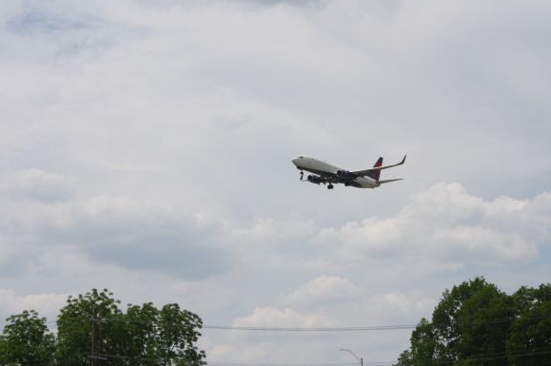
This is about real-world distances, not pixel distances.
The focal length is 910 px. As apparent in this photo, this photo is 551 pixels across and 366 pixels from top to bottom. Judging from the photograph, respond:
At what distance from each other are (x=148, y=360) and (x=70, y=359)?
21.6ft

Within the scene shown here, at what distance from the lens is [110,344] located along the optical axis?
78067 millimetres

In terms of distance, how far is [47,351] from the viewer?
3088 inches

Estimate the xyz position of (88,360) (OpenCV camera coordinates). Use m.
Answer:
(-15.76, 14.96, 77.03)

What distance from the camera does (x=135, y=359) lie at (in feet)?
256

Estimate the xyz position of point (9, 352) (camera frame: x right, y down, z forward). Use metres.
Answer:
(-22.83, 14.57, 78.84)

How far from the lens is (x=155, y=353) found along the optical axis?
7973 centimetres

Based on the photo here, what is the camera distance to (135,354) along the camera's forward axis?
78.4 m

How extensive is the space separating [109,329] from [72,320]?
12.2 feet

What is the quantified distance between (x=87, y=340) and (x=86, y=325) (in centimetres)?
165

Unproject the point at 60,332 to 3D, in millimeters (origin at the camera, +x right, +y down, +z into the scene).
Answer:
(-18641, 12949, 79417)

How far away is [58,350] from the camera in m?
77.5

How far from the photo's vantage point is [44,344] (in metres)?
79.7

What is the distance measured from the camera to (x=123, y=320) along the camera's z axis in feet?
259

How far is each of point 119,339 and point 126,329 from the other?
3.73 ft

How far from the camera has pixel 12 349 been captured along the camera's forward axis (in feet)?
259
